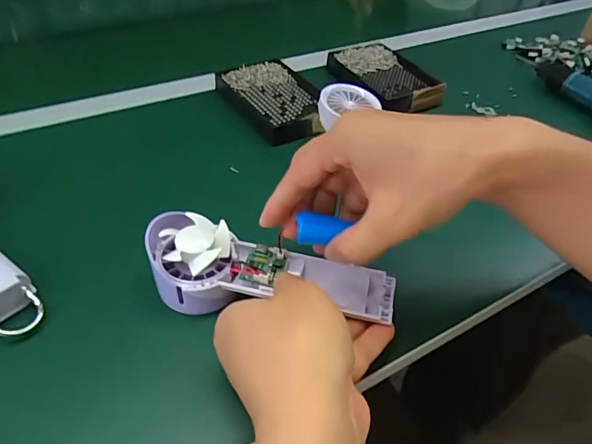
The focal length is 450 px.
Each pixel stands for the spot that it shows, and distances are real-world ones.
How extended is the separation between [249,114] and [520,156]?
12.49 inches

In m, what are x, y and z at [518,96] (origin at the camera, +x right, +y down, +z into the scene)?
(0.296, -0.167, 0.593)

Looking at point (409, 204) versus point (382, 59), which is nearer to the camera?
point (409, 204)

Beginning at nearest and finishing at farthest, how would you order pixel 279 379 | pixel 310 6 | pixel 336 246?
pixel 279 379, pixel 336 246, pixel 310 6

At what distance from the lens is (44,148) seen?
1.616 feet

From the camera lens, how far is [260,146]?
502mm

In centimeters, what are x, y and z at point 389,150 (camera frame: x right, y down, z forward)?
(5.0, -3.8, 24.1)

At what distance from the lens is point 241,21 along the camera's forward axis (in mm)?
1072

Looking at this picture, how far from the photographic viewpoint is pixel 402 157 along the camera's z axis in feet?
0.78

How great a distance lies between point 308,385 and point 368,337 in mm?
103

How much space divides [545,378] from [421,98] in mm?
334

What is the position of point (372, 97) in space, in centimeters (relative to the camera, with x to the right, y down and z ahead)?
(7.9, -12.9, 46.4)

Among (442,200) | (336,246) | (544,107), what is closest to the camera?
(442,200)

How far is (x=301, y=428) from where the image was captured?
0.18 m

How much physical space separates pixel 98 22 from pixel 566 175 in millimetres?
889

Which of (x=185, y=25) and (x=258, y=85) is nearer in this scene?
(x=258, y=85)

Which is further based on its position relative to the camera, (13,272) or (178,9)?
(178,9)

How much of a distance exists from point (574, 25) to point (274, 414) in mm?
1003

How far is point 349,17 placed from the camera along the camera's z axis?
125.6 cm

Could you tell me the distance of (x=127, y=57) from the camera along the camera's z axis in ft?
2.47

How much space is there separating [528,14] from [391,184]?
2.516 ft

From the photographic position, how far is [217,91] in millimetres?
546

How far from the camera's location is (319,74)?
2.024ft
